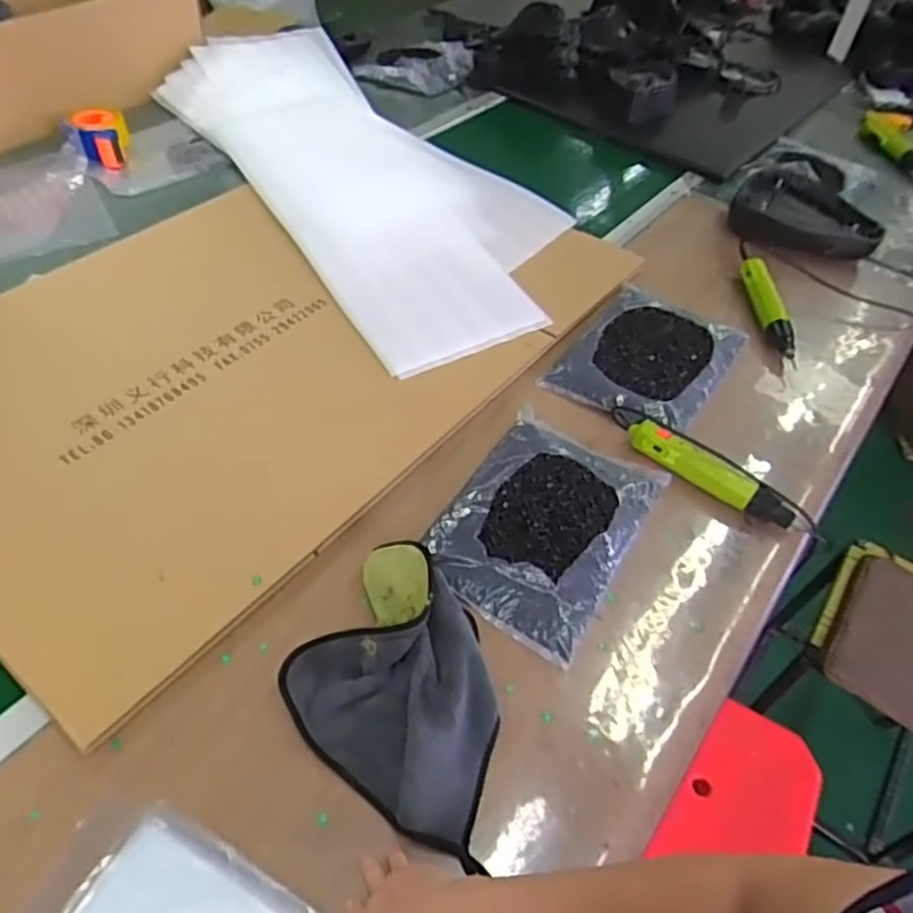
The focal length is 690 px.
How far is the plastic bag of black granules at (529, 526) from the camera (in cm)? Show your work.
Edge pixels: (583, 447), (489, 622)
Real span across the line of sight ≈ 24.0 cm
Span in the image = √((583 - 489)² + (622 - 447)²) = 199 px
Depth = focal length × real span / span in the image = 690 × 24.0 / 199 = 83.2 cm
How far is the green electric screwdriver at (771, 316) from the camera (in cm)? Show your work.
Edge pixels: (746, 257), (793, 363)
Real span across the line of sight ≈ 18.3 cm
Span in the image = √((793 - 746)² + (363 - 257)²) = 116 px
Depth = focal length × real span / span in the image = 690 × 18.3 / 116 = 108.9 cm
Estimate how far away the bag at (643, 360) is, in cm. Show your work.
Edge pixels: (542, 383), (744, 337)
Real span across the line of sight ≈ 30.4 cm
Span in the image = √((744 - 542)² + (383 - 337)²) = 207 px
Depth = focal length × real span / span in the image = 690 × 30.4 / 207 = 101.3 cm
